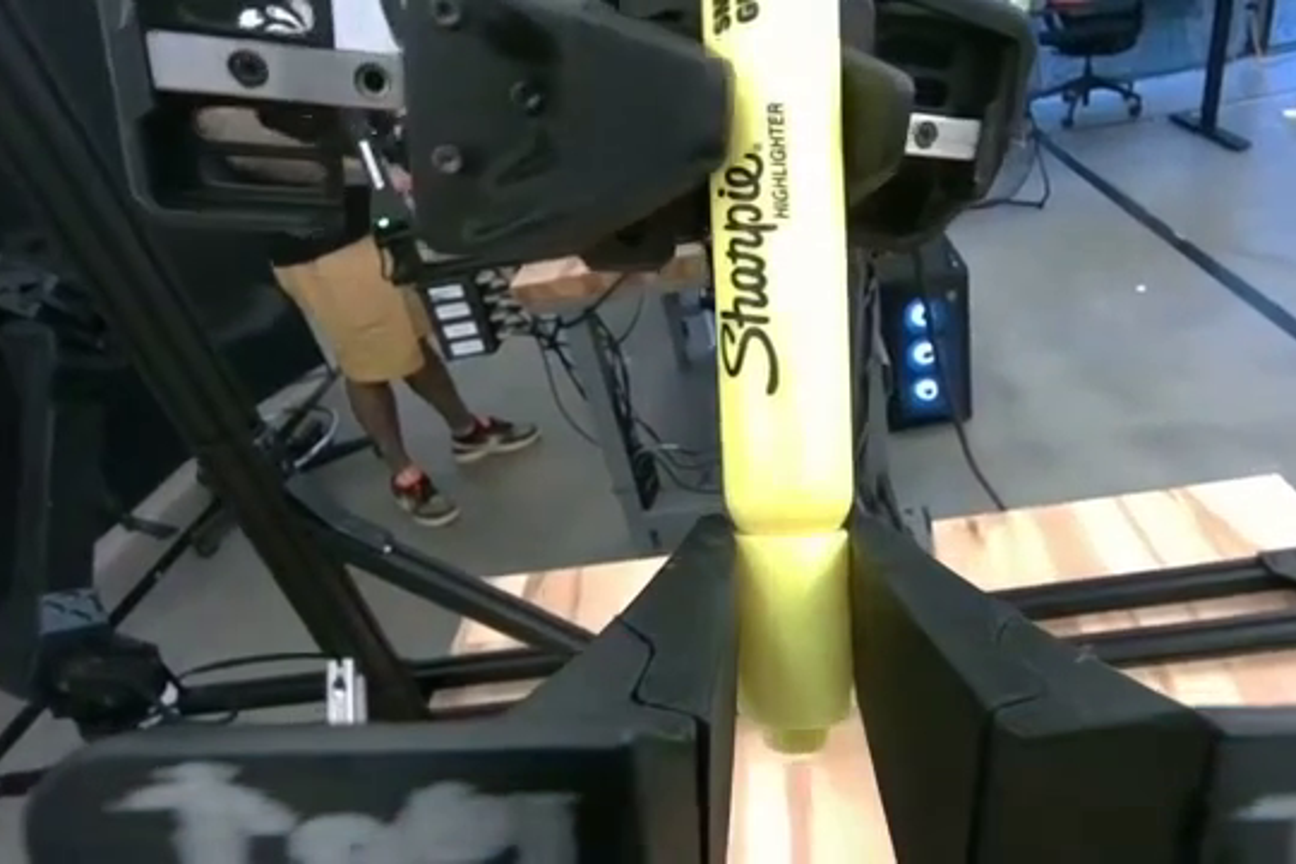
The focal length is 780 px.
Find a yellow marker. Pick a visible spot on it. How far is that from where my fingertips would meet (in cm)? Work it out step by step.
Where the fingertips would meet: pixel (803, 559), depth: about 10.9 cm
Yellow marker: pixel (778, 183), depth: about 9.4 cm
Forward = object depth - fingertip depth = 9.4 - 10.9 = -1.5 cm
Right of the fingertips: about -0.4 cm
Down from the fingertips: about -4.8 cm
Total distance = sqrt(forward^2 + right^2 + down^2) = sqrt((-1.5)^2 + (-0.4)^2 + (-4.8)^2) = 5.0 cm
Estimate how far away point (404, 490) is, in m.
2.35
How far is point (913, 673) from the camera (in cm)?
7.9
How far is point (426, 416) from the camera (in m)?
2.91
